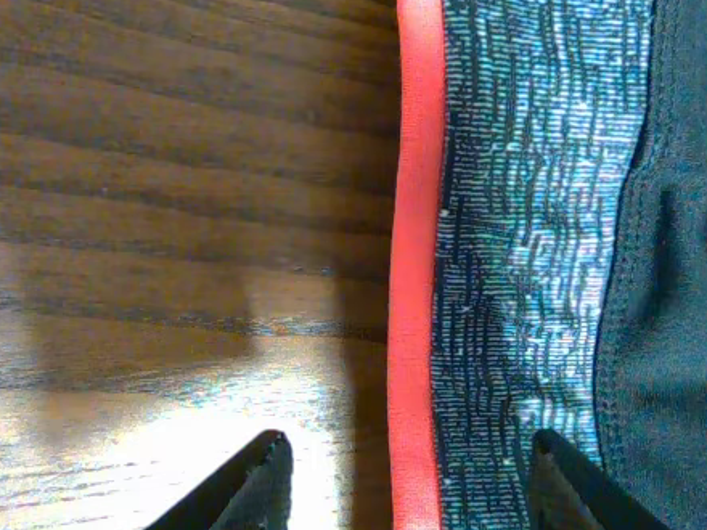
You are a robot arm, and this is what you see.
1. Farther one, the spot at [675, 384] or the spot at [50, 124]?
spot at [675, 384]
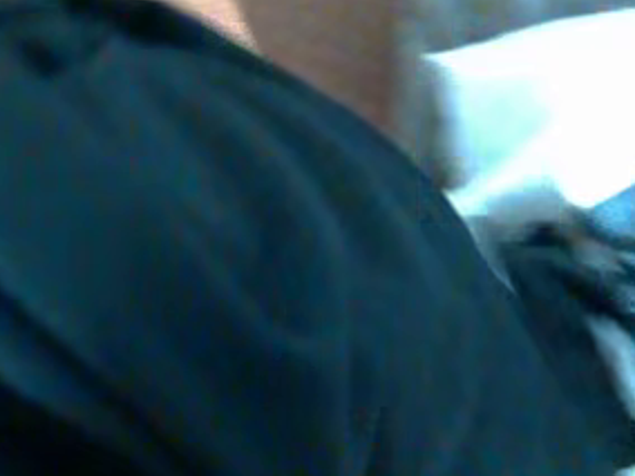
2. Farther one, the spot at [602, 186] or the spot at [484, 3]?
spot at [484, 3]
